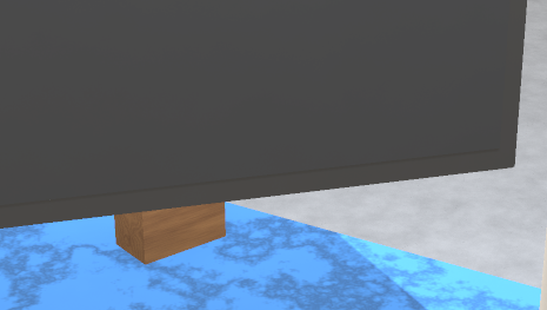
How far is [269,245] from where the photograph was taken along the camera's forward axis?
0.771 m

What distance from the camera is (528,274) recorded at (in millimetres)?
1954

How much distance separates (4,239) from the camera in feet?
2.570

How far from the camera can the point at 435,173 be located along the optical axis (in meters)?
0.580

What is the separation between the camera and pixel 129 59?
0.519 metres

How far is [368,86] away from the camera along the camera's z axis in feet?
1.811

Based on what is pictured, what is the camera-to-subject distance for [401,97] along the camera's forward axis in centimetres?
55.8
